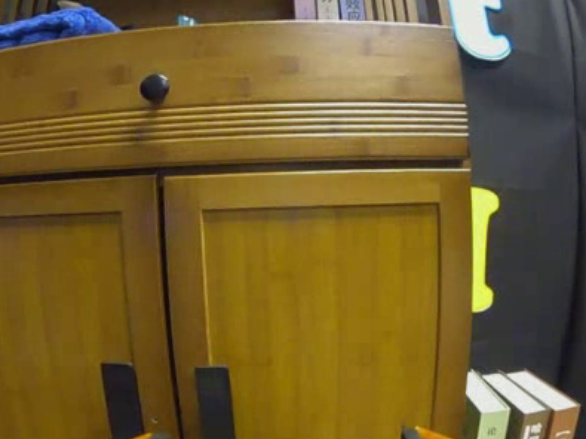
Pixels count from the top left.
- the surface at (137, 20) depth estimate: 0.778 m
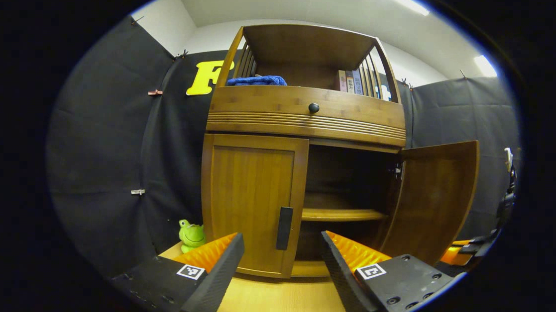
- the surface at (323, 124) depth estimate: 0.380 m
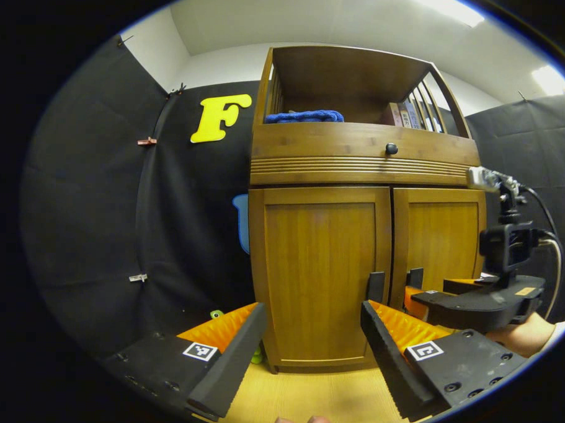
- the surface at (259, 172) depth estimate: 0.410 m
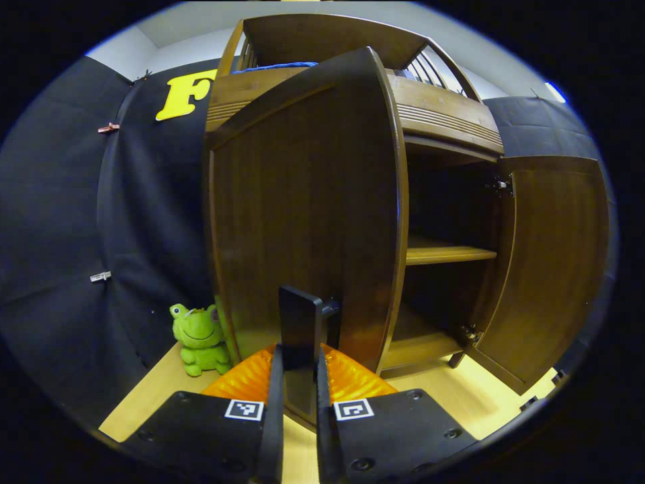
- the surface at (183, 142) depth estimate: 0.324 m
